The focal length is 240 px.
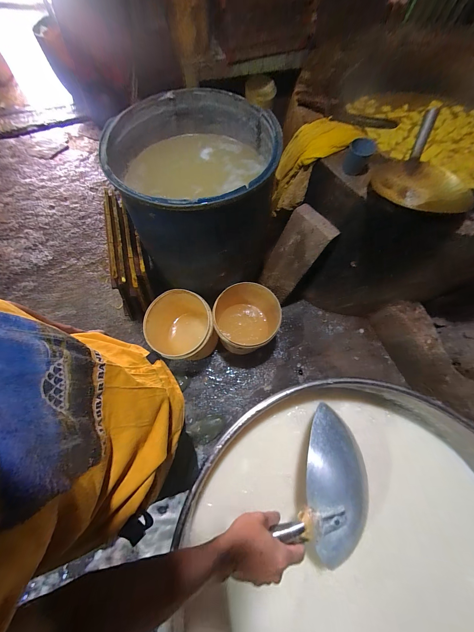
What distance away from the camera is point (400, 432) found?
0.667m

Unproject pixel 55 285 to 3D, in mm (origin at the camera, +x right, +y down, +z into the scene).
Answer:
(-1187, -200, 1508)

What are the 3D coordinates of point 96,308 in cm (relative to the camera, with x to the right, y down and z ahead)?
(-89.1, -5.2, 147.6)

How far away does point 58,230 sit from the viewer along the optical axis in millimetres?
1594

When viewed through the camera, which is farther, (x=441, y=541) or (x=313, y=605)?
(x=441, y=541)

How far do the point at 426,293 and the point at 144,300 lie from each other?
52.11 inches

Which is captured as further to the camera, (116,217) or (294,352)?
(294,352)

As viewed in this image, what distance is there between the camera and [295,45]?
4.571 ft

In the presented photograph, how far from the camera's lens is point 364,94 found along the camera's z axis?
121.3 cm

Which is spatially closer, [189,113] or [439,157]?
[189,113]

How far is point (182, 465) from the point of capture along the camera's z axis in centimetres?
76.9

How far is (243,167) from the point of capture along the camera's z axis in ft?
3.132

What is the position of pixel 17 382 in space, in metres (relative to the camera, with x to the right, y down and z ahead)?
(-0.199, 0.059, 0.210)

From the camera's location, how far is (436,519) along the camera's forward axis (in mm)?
634

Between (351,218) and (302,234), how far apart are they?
19.3 cm

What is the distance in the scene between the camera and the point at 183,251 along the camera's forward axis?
3.328 ft

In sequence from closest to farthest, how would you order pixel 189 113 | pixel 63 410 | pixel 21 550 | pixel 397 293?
pixel 21 550 < pixel 63 410 < pixel 189 113 < pixel 397 293

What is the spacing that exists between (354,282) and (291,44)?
4.901 ft

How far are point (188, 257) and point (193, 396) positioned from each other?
0.780 metres

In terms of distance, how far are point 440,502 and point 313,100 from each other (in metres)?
1.332

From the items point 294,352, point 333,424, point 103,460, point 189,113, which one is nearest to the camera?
point 103,460

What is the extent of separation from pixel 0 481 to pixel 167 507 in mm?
1308

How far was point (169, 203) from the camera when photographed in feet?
2.176
